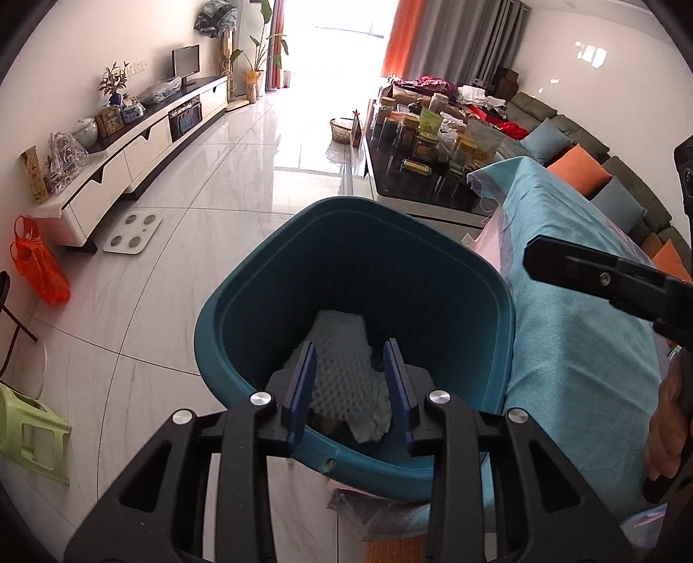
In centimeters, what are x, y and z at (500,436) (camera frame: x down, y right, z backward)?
(4.6, 4.4, -5.9)

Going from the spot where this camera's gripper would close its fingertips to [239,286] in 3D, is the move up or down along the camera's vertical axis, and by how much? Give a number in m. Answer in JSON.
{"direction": "up", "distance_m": 0.030}

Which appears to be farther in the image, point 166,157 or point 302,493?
point 166,157

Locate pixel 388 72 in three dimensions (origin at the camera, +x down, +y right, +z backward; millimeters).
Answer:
(-2616, 475, -2598)

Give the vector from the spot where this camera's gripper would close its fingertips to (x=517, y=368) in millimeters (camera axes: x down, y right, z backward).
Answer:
(20, 102, -2)

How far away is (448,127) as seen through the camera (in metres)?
1.010

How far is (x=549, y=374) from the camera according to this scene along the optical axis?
105mm

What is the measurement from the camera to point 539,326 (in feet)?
0.440

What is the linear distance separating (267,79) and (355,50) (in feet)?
4.338

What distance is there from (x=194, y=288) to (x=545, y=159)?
2413mm

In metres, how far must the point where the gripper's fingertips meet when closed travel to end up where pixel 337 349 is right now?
0.157

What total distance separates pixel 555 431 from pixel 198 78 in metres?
2.951

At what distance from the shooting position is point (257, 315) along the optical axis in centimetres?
19.4

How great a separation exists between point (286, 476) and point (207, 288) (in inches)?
27.42

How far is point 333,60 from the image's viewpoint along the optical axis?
111.47 inches

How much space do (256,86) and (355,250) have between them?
3.077m

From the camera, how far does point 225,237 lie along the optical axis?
1.069m

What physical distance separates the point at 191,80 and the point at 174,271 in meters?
2.023

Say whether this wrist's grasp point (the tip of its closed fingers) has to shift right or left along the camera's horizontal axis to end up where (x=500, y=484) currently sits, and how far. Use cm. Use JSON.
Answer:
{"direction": "right", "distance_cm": 4.2}

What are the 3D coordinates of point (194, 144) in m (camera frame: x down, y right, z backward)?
(-1.030, -1.196, -1.591)

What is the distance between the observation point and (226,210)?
1185 millimetres

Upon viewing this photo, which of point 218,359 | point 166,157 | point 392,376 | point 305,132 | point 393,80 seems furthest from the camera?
point 393,80

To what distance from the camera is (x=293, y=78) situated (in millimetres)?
2932

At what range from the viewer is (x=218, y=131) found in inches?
69.22

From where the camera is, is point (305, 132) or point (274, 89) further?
point (274, 89)

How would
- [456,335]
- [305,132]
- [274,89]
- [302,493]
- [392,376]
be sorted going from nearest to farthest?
[392,376] → [456,335] → [302,493] → [305,132] → [274,89]

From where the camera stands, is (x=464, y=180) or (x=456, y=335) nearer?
(x=456, y=335)
